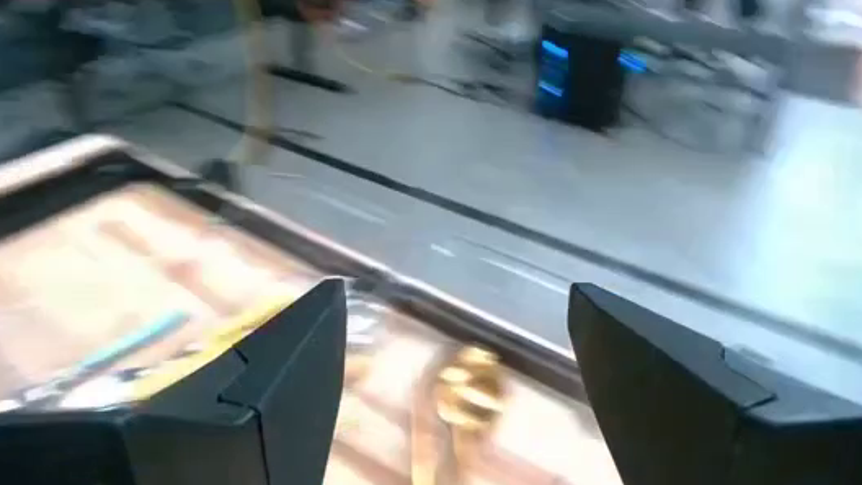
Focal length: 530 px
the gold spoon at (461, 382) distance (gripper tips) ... 30.8 centimeters
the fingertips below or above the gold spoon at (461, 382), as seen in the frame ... above
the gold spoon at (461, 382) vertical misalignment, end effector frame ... 20.5 centimeters down
